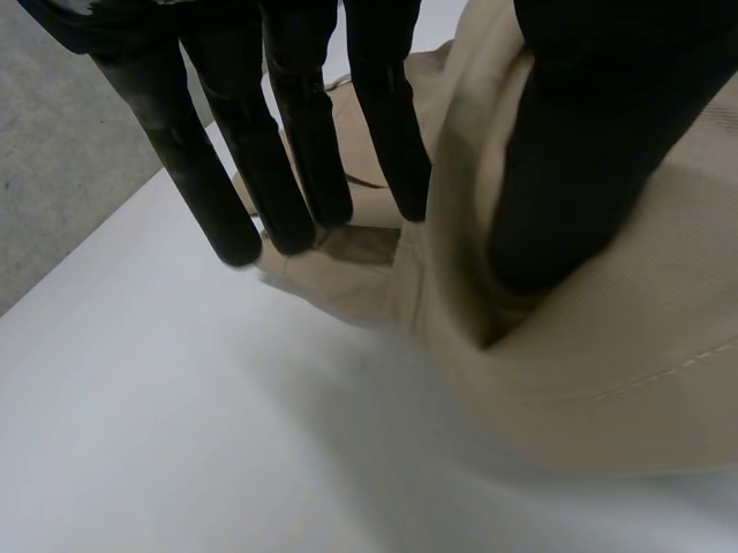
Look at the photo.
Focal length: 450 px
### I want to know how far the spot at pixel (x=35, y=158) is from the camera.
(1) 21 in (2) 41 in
(1) 21 in

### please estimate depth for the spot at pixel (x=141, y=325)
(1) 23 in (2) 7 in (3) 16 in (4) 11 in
(3) 16 in

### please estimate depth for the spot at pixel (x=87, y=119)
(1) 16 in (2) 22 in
(2) 22 in

